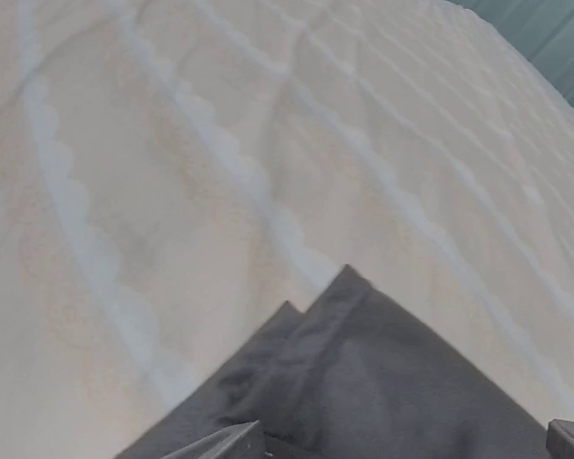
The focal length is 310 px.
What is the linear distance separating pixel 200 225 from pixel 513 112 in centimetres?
46.3

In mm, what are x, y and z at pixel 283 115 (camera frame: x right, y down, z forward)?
(-5, -71, 200)

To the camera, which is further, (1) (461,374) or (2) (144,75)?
(2) (144,75)

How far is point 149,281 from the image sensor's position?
126 millimetres

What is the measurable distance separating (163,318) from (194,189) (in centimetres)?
6.1

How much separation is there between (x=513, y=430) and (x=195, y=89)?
264mm

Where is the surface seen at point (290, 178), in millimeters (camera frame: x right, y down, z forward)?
(1, -27, 172)

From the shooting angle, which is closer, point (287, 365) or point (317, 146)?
point (287, 365)

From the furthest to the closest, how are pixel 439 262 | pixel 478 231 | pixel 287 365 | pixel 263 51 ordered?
pixel 263 51
pixel 478 231
pixel 439 262
pixel 287 365

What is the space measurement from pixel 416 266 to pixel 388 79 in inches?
8.31

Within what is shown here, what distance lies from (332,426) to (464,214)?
0.17m

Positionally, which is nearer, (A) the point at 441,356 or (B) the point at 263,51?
(A) the point at 441,356

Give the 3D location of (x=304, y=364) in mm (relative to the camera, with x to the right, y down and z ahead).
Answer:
(5, 51, 116)

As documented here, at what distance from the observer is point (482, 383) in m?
0.12

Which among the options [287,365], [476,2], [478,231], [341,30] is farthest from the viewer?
[476,2]

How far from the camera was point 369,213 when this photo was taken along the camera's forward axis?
0.17 metres

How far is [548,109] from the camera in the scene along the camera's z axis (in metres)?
0.50

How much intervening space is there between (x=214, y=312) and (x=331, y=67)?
0.749 feet

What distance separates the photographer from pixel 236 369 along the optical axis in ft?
0.37

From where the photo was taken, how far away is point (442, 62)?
0.38 meters

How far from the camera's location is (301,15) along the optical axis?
12.56 inches

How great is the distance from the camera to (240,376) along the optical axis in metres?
0.11

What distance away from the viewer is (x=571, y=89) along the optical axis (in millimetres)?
912
